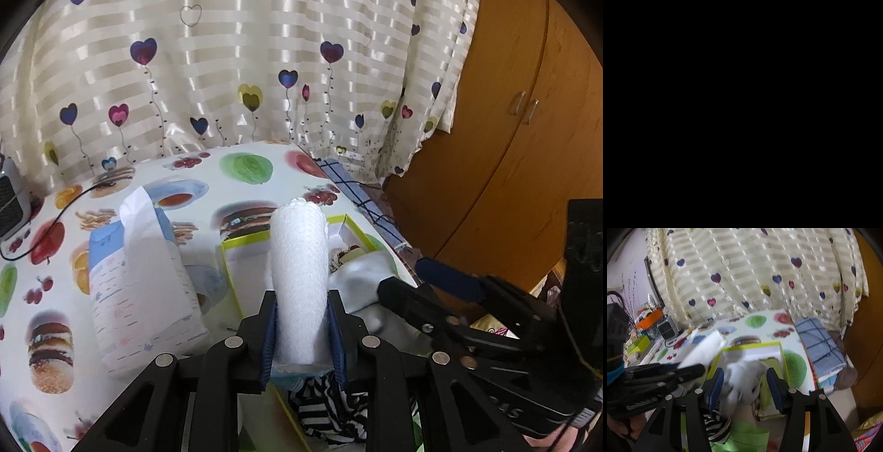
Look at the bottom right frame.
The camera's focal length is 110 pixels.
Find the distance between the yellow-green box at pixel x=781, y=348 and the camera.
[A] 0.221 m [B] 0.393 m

[A] 0.221 m

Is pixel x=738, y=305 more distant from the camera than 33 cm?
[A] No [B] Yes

[B] Yes

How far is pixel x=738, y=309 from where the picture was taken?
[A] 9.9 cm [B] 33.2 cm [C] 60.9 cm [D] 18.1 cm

[C] 60.9 cm

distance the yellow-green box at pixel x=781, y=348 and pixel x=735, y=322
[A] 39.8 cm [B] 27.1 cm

[B] 27.1 cm

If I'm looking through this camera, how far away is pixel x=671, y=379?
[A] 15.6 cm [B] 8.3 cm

[B] 8.3 cm

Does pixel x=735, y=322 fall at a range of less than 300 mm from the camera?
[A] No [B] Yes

[A] No

